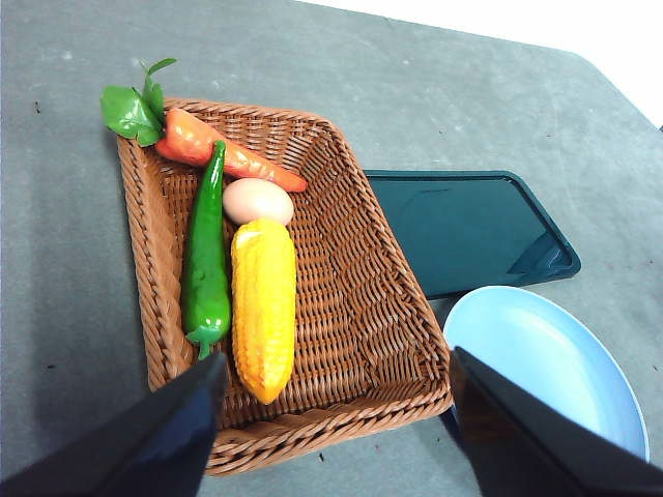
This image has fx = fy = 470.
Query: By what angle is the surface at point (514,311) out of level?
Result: 45°
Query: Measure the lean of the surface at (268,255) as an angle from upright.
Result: 82°
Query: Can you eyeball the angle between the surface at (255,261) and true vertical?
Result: 60°
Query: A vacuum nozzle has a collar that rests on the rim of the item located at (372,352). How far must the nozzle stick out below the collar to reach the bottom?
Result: 57 mm
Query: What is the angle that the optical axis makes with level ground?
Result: 47°
